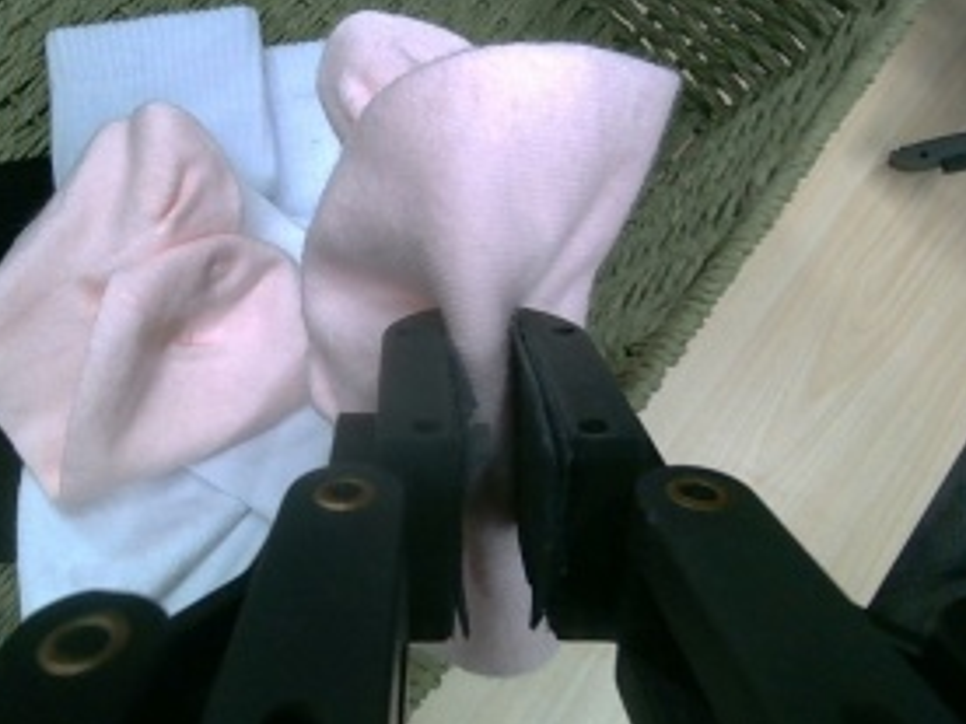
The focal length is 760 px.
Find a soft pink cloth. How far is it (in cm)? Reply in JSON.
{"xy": [131, 348], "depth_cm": 19.5}
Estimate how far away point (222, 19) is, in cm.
25.1
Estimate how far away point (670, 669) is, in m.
0.067
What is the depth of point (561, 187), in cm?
10.5
